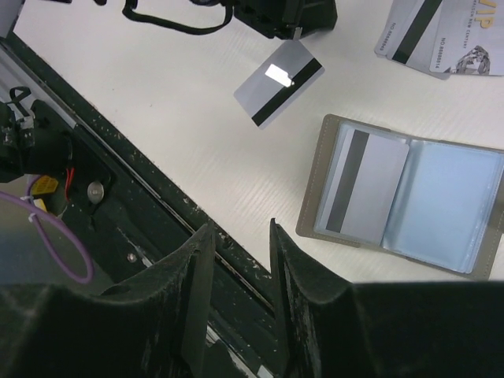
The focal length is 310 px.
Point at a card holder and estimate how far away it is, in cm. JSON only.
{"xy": [420, 200], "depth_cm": 25.1}
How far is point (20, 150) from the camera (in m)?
0.355
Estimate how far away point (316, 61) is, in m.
0.297
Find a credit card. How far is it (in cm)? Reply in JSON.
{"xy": [469, 38], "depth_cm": 24.7}
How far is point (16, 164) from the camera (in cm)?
35.0
